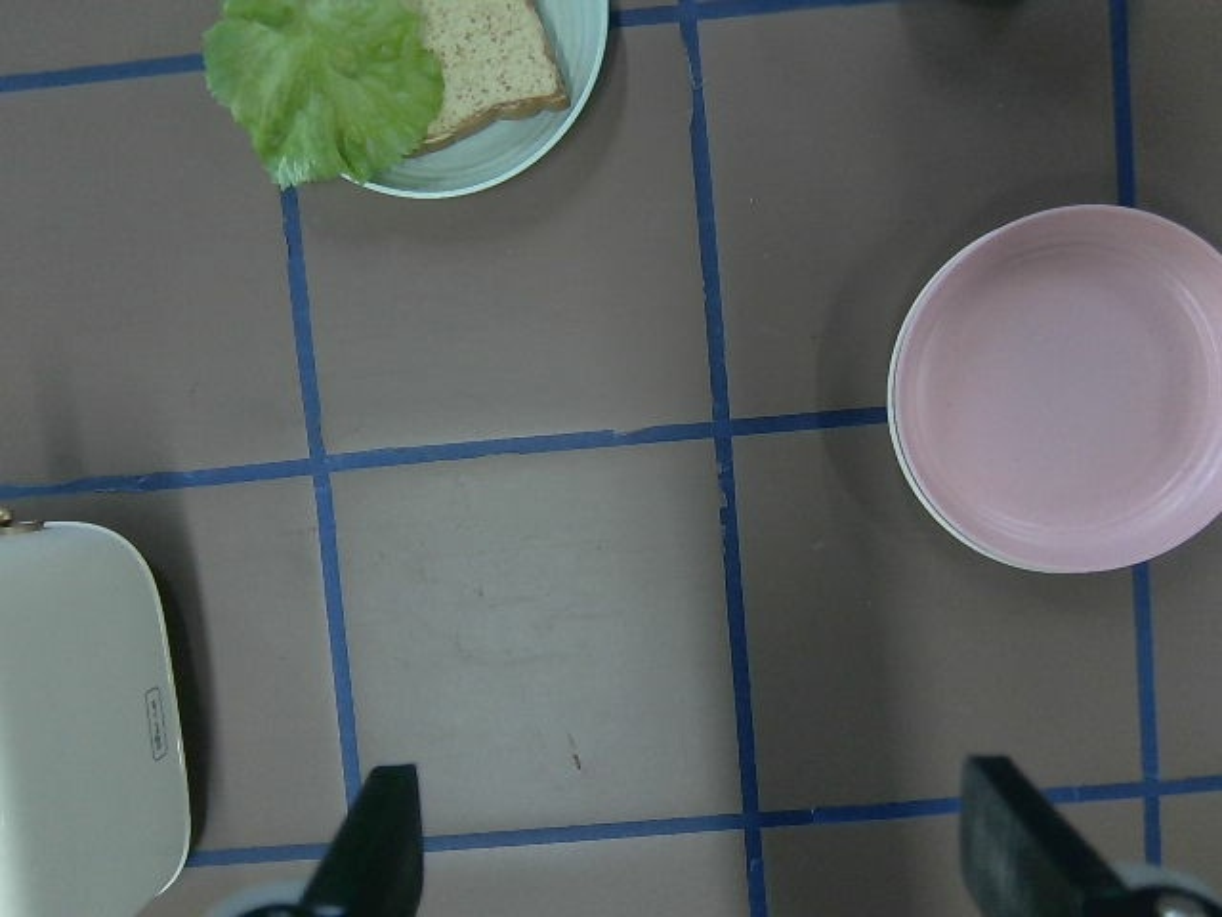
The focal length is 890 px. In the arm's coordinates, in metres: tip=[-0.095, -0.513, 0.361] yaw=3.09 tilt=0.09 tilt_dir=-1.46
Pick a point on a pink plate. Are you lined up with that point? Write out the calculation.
Pink plate: at (1054, 392)
Spot straight below the gripper: (651, 543)
Error right in the picture ≈ 0.236 m
Error up in the picture ≈ 0.084 m
Picture right, in the arm's axes = (cos(yaw), sin(yaw)) = (cos(3.09), sin(3.09)) = (-0.999, 0.052)
Picture up, in the arm's axes = (-sin(yaw), cos(yaw)) = (-0.052, -0.999)
Move = error right × picture right + error up × picture up = 0.236 × (-0.999, 0.052) + 0.084 × (-0.052, -0.999) = (-0.240, -0.072) m
New position = tip + move = (-0.095, -0.513) + (-0.240, -0.072) = (-0.335, -0.585) m
Distance to move = √((-0.240)² + (-0.072)²) = 0.251 m
Lined up (within 0.02 m)? 0.251 ≥ 0.02, so no
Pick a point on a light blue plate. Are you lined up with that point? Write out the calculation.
Light blue plate: at (506, 148)
Spot straight below the gripper: (651, 543)
Error right in the picture ≈ -0.078 m
Error up in the picture ≈ 0.231 m
Picture right, in the arm's axes = (cos(yaw), sin(yaw)) = (cos(3.09), sin(3.09)) = (-0.999, 0.052)
Picture up, in the arm's axes = (-sin(yaw), cos(yaw)) = (-0.052, -0.999)
Move = error right × picture right + error up × picture up = -0.078 × (-0.999, 0.052) + 0.231 × (-0.052, -0.999) = (0.066, -0.235) m
New position = tip + move = (-0.095, -0.513) + (0.066, -0.235) = (-0.029, -0.748) m
Distance to move = √(0.066² + (-0.235)²) = 0.244 m
Lined up (within 0.02 m)? 0.244 ≥ 0.02, so no
